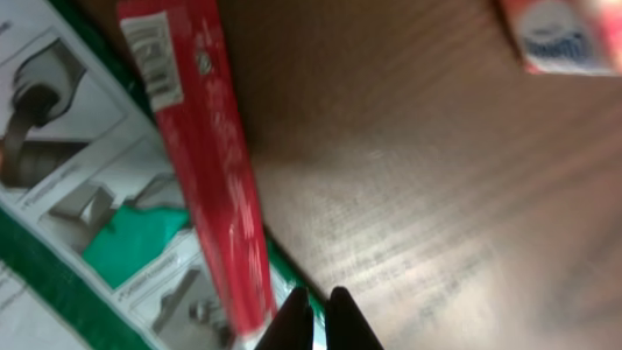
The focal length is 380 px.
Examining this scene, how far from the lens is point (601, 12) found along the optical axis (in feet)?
0.30

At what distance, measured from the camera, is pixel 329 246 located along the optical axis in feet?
0.52

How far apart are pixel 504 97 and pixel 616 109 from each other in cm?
4.5

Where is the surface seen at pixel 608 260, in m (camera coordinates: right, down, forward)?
(0.128, 0.037, 0.160)

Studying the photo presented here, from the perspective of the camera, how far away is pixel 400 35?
5.41 inches

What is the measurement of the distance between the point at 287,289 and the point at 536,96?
0.12 m

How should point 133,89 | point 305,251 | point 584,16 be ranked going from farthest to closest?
1. point 305,251
2. point 133,89
3. point 584,16

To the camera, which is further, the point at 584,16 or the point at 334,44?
the point at 334,44

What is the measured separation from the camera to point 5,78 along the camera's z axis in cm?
12.9

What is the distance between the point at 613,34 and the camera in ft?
0.30

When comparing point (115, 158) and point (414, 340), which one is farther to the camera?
point (414, 340)

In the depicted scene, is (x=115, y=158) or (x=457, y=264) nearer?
(x=115, y=158)

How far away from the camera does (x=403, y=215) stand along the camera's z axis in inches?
6.08

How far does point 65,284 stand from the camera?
0.481 ft

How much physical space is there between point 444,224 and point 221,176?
0.299ft

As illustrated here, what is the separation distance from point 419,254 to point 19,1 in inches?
6.81

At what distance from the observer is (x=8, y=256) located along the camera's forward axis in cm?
14.3

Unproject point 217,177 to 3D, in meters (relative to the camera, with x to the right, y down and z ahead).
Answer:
(-0.034, 0.001, 0.137)

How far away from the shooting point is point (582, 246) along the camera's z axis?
15.8 cm

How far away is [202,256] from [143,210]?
28 millimetres

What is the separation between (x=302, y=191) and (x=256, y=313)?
0.05m

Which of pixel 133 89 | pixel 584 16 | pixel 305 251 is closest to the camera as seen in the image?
pixel 584 16

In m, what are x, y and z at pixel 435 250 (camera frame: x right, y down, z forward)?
(0.052, 0.031, 0.158)
